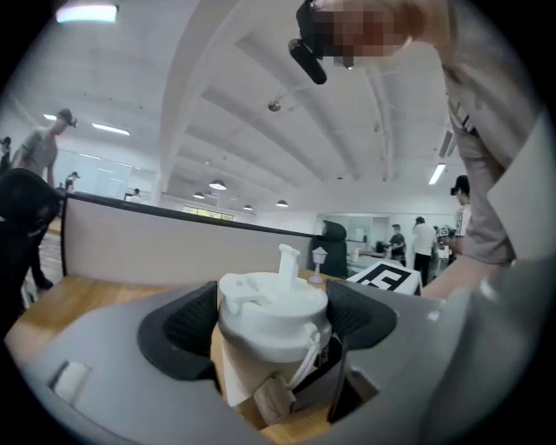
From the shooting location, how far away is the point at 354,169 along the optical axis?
4.69 m

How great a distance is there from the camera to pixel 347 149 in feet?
12.14

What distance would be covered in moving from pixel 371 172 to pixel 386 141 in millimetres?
2361

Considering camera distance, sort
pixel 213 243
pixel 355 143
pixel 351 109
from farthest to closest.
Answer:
pixel 355 143 > pixel 351 109 > pixel 213 243

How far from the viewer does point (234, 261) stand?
0.57 metres

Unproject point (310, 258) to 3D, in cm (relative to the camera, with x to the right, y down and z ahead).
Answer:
(27.8, 31.1, 102.3)

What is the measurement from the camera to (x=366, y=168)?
4439mm

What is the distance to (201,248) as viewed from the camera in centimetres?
46.5

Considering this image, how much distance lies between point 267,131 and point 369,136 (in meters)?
2.93

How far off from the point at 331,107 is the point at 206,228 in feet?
11.48

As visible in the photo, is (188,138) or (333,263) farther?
(188,138)

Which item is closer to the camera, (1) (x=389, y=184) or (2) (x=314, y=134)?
(2) (x=314, y=134)

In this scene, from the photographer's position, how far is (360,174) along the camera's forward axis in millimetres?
5002

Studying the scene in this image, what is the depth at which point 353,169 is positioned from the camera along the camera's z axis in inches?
182.03

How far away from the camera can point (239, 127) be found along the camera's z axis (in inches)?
130.21

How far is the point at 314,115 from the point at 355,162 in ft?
9.17

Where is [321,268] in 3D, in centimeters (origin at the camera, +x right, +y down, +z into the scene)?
(37.8, 39.8, 102.2)

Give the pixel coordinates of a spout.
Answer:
[287,260]
